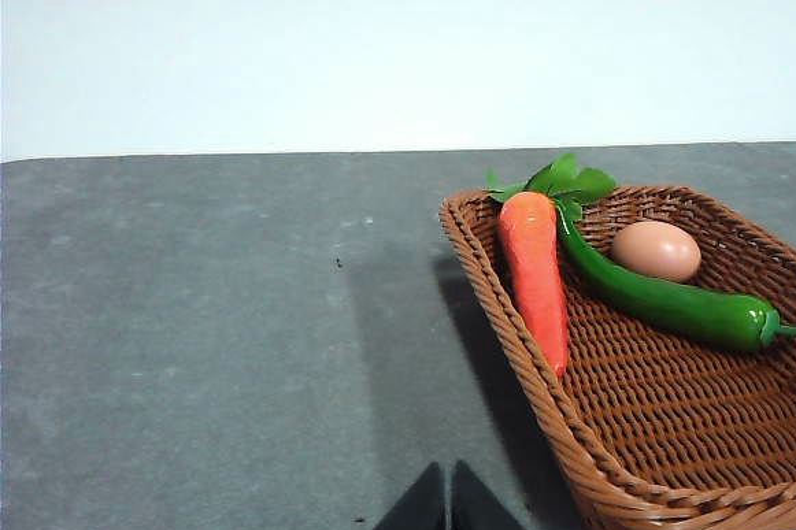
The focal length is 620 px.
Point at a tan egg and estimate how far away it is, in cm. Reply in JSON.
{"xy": [656, 249], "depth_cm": 41.2}
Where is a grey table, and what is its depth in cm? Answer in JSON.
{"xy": [193, 385], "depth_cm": 34.2}
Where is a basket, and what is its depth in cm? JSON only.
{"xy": [685, 412], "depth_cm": 31.9}
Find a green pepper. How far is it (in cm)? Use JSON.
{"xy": [665, 303], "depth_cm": 37.1}
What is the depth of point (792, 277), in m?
0.36
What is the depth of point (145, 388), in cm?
33.9
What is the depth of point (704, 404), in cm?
32.5
